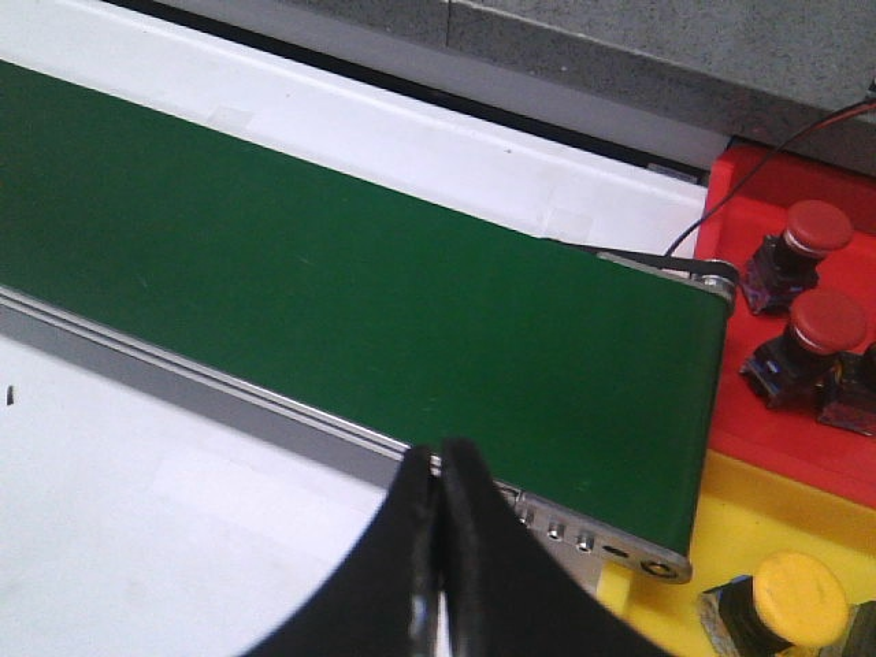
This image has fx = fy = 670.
**Question:** Taking x to grow rightward, would the offset dx = x_object - x_centre for the yellow tray at column 756, row 512 be positive or negative?
**Answer:** Positive

**Question:** If the gripper moves right in the camera's view, relative to the yellow button at column 801, row 602 is it heading away from it or toward it?
**Answer:** Toward it

